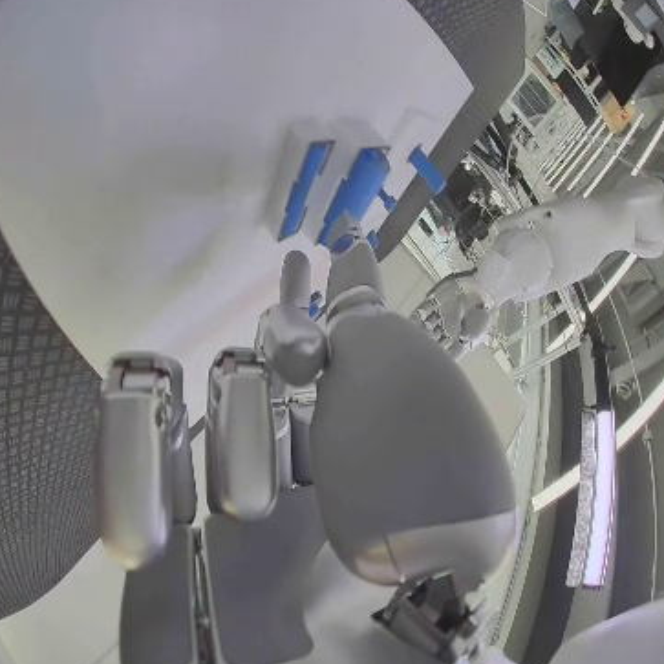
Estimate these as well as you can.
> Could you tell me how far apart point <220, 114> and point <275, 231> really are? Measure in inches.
2.9 inches.
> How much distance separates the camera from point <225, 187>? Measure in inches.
3.7 inches.
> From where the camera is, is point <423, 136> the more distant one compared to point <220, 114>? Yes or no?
Yes.
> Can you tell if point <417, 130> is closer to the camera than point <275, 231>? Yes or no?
No.
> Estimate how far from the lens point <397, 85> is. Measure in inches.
4.9 inches.
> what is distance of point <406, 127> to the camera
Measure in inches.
6.9 inches.
